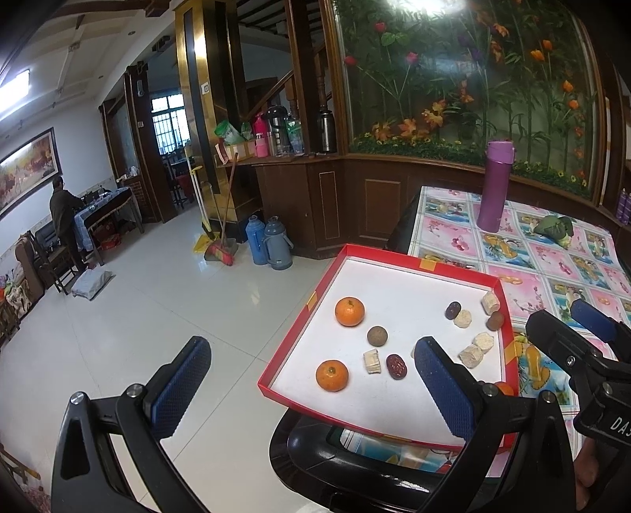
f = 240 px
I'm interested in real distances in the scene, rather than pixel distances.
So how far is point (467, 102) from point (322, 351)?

59.2 inches.

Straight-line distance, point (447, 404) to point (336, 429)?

6.5 inches.

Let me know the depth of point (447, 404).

2.8 inches.

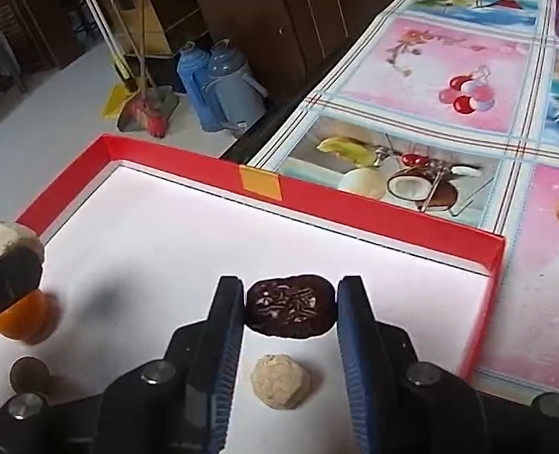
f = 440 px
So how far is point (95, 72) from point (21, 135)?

28.7 inches.

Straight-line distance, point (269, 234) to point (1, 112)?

146.0 inches.

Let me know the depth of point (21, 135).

98.6 inches.

